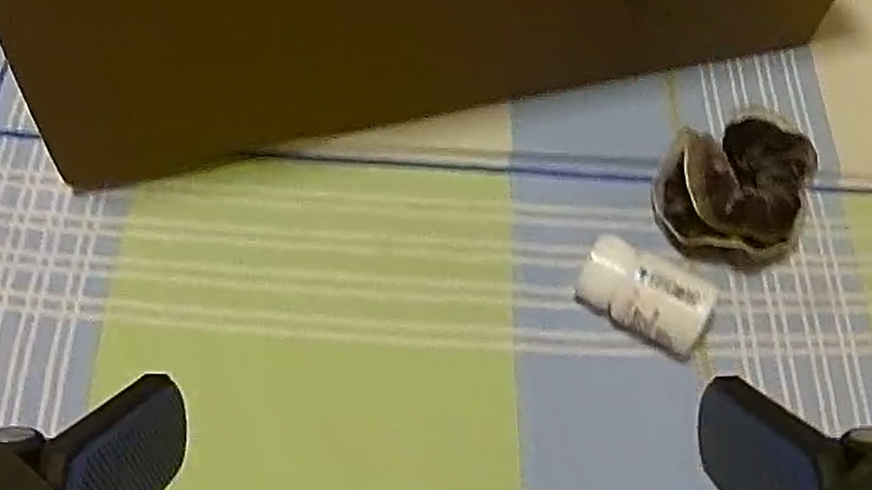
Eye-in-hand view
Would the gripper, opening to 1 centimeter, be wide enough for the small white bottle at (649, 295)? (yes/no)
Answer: no
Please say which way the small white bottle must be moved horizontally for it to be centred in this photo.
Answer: left
